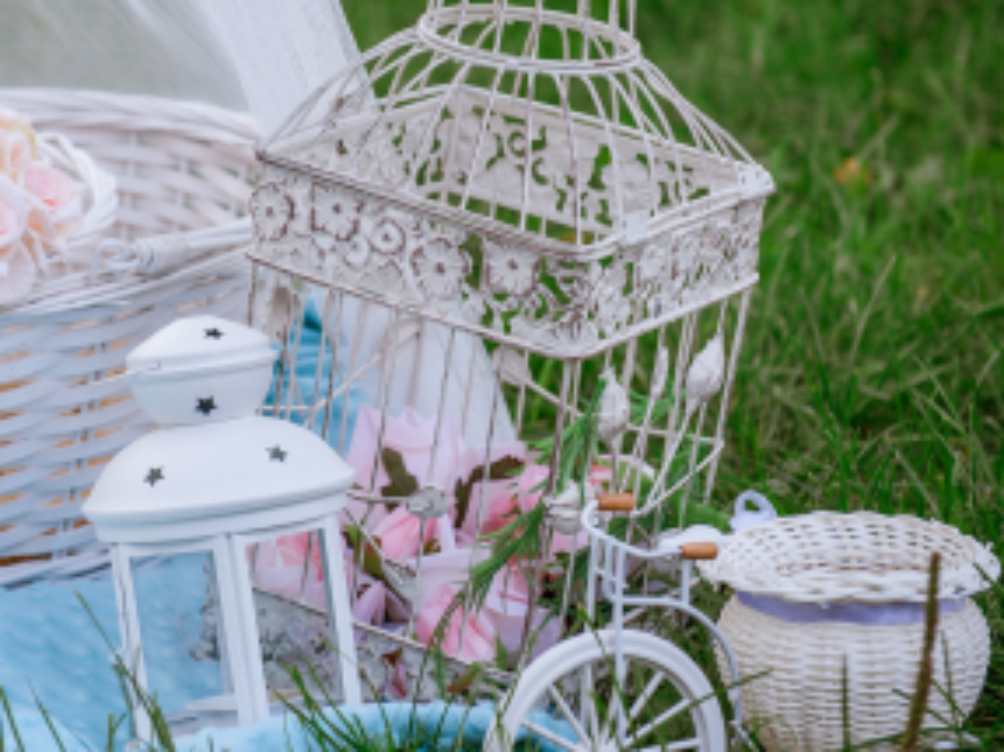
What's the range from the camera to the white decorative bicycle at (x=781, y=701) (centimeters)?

111.4 cm

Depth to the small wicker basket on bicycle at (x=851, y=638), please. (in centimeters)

109.9 cm

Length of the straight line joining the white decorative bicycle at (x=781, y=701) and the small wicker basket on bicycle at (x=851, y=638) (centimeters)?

4.4 cm

